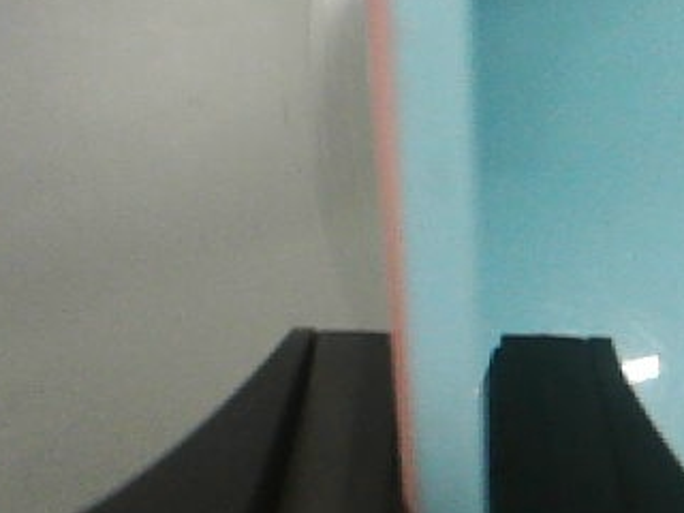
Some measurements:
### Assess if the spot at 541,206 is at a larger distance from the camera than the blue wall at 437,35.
Yes

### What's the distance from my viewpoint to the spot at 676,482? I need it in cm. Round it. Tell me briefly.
The camera is separated from the spot at 676,482 by 9 cm.

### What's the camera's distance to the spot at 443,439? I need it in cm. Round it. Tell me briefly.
The spot at 443,439 lies at roughly 8 cm from the camera.

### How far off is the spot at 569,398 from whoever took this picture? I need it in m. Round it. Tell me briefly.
In camera coordinates, the spot at 569,398 has a depth of 0.10 m.

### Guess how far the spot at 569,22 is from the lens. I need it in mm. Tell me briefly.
Relative to the camera, the spot at 569,22 sits at a depth of 202 mm.

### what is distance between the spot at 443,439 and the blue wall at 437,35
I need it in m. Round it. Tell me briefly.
The distance from the spot at 443,439 to the blue wall at 437,35 is 0.03 m.

